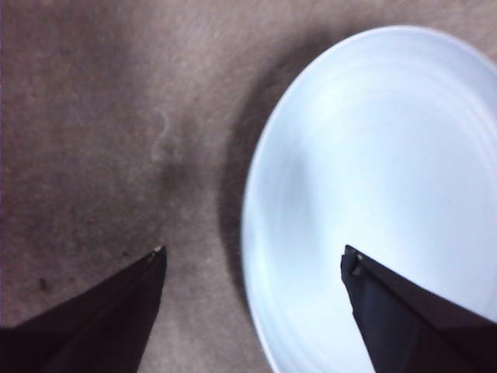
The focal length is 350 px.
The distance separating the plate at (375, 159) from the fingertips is 9.3 centimeters.
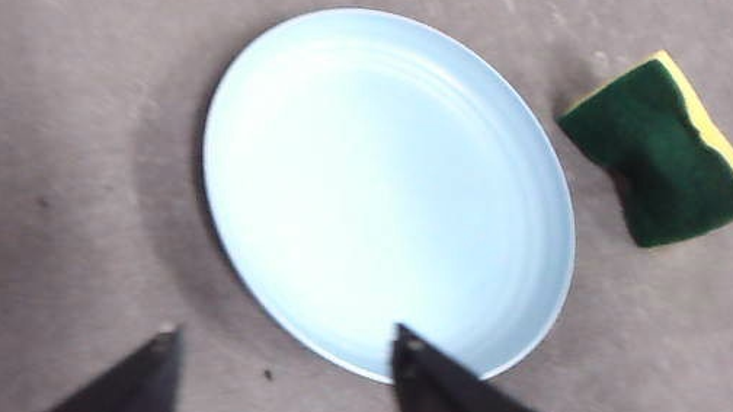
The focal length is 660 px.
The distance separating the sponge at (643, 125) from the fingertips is 33.5 centimeters.
